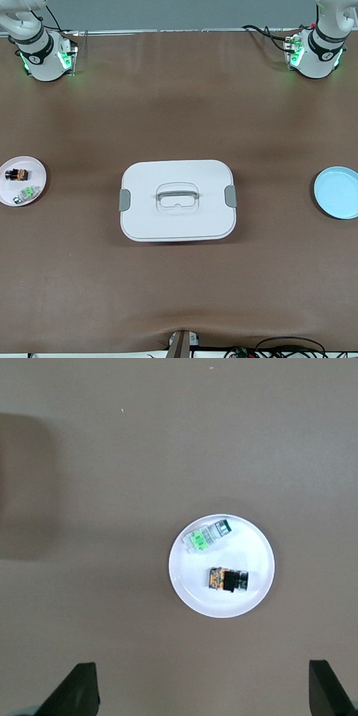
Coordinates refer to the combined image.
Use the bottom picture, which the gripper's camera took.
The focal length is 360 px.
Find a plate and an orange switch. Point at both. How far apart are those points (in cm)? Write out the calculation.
Plate: pixel (251, 588), depth ≈ 64.1 cm
Orange switch: pixel (226, 580), depth ≈ 61.7 cm
Gap across the image ≈ 4.8 cm
Depth gap = 64.1 - 61.7 = 2.4 cm
Straight-line distance = sqrt(gap across the image^2 + depth gap^2) = sqrt(4.8^2 + 2.4^2) = 5.4 cm
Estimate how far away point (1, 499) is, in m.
0.64
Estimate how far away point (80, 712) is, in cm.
13.2
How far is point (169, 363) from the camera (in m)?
0.60
